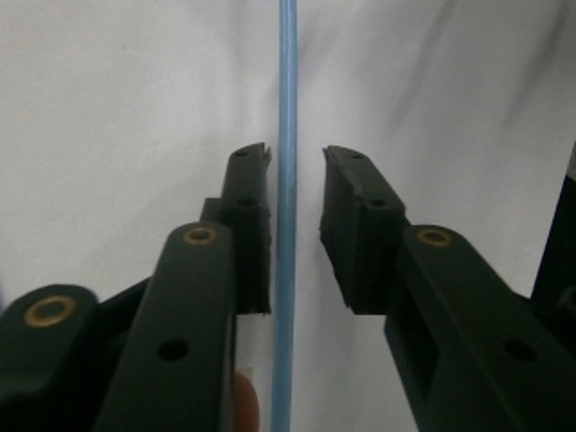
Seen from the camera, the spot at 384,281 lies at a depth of 8.0 centimetres.
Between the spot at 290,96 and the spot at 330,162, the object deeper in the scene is the spot at 290,96.
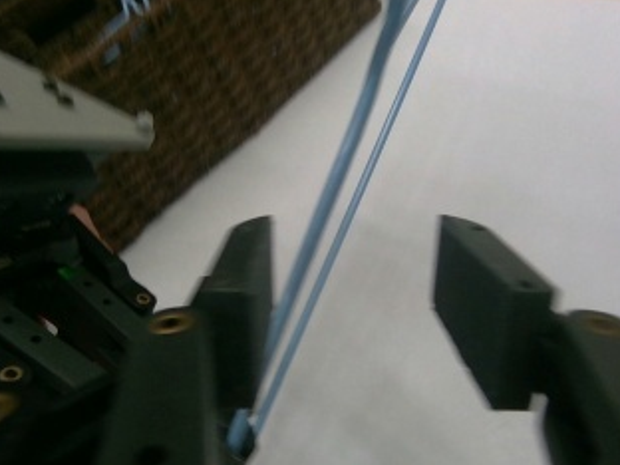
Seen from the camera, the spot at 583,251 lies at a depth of 21.7 centimetres.
